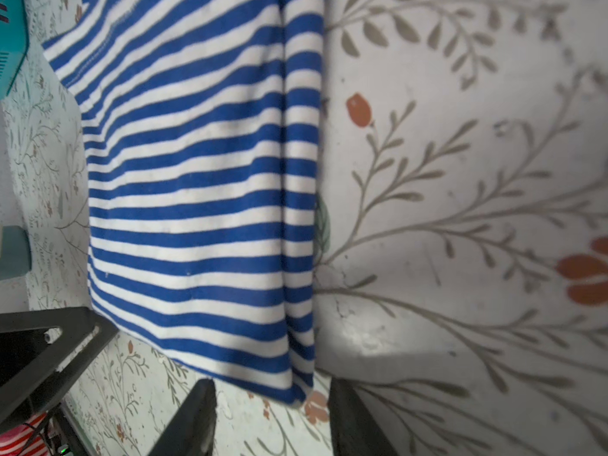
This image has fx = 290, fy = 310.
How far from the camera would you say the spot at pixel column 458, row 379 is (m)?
I'd estimate 0.078 m.

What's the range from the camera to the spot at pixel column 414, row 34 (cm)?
7.5 cm, roughly.

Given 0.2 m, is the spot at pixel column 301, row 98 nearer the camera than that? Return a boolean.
true

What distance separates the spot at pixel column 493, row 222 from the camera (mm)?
Approximately 71 mm.

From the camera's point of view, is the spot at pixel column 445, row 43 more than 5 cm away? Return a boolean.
true

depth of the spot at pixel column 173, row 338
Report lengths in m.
The depth is 0.119 m.

